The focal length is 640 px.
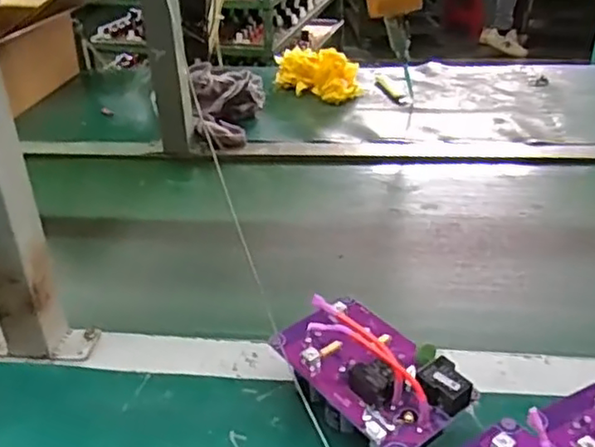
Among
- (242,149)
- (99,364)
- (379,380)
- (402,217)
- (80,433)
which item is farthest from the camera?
(242,149)

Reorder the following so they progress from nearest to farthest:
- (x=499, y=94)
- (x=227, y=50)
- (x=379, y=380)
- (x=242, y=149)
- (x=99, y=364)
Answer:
(x=379, y=380)
(x=99, y=364)
(x=242, y=149)
(x=499, y=94)
(x=227, y=50)

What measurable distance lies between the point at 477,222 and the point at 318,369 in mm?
357

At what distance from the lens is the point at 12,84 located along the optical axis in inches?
44.94

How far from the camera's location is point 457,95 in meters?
1.100

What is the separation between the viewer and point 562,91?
3.651 feet

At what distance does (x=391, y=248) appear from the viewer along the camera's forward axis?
0.712 m

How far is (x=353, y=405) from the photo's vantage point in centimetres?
43.8

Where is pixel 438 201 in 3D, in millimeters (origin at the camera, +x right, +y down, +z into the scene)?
(173, -27, 783)

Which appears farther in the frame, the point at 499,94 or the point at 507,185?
the point at 499,94

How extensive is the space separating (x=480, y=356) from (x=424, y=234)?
0.686 feet

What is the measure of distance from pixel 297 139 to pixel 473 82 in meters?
0.384

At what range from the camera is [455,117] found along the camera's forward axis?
1.027m

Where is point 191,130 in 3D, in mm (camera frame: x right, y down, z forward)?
(-158, -137, 945)

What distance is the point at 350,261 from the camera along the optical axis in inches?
27.67

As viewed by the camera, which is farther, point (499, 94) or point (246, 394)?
point (499, 94)

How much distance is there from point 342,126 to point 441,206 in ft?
0.972

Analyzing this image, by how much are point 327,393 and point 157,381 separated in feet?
0.544

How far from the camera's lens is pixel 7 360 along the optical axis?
56.5 centimetres

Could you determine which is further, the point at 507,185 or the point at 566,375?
the point at 507,185

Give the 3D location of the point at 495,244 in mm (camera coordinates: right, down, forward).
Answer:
(219, 23, 705)

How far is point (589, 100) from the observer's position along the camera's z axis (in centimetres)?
107.6

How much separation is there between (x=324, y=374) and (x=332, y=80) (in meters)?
0.726
